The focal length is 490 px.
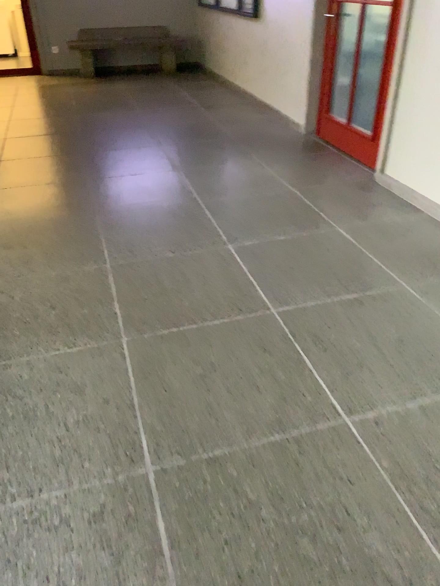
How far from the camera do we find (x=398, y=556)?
1.29m

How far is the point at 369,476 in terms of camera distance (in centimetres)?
150

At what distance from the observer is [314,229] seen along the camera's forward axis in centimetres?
295

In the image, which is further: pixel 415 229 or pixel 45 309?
pixel 415 229

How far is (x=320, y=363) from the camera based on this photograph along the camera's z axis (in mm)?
1938

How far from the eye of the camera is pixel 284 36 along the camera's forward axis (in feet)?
16.0

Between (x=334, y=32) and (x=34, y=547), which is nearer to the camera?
(x=34, y=547)

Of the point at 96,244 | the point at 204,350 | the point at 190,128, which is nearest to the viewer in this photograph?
the point at 204,350

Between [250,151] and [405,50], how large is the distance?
1.50 metres

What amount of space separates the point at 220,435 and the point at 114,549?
0.48 metres

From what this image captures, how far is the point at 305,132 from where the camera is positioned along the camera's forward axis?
4594mm

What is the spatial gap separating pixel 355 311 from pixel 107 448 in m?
1.24

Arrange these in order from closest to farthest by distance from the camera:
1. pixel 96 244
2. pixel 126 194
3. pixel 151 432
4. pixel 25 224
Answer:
pixel 151 432 → pixel 96 244 → pixel 25 224 → pixel 126 194

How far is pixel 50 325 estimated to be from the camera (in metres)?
2.17

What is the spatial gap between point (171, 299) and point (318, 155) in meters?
2.41

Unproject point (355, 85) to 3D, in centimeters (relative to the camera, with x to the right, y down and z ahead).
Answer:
(105, -156, 377)

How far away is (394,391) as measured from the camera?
1.80 metres

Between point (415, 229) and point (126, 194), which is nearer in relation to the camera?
point (415, 229)

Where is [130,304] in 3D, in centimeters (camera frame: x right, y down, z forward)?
(-42, 8, 230)

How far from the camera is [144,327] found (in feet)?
7.05

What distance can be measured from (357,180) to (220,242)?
4.56 ft

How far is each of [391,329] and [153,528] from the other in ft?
4.22

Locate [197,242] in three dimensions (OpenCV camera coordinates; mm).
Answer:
(-127, -255, 2820)
